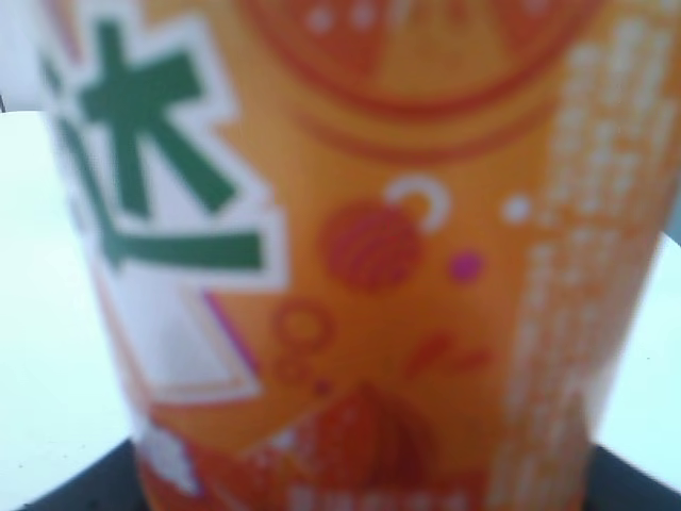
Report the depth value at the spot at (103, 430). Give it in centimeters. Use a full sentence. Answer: In camera coordinates, the spot at (103, 430) has a depth of 17.9 cm.
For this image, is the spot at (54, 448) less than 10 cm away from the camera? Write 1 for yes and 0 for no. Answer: 0
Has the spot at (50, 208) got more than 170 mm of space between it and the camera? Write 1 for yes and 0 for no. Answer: 1
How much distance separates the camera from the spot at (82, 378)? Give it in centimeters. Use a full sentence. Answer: The z-distance from the camera to the spot at (82, 378) is 19.9 cm.
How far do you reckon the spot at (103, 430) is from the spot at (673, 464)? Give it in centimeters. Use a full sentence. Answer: The spot at (103, 430) and the spot at (673, 464) are 19.6 cm apart.
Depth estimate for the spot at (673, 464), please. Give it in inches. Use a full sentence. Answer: The spot at (673, 464) sits 7.2 in from the camera.
